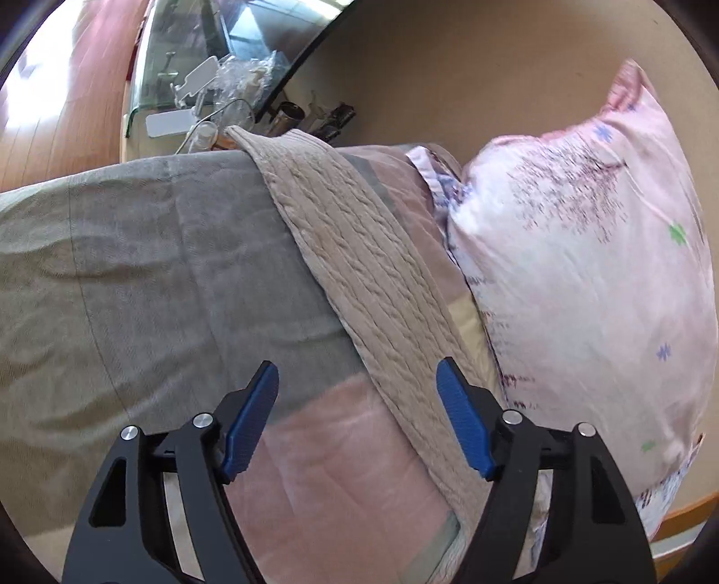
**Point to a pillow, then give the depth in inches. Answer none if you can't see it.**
<584, 270>, 7.0in

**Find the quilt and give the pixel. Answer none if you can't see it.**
<148, 279>

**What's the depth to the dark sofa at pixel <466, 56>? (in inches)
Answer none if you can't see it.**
none

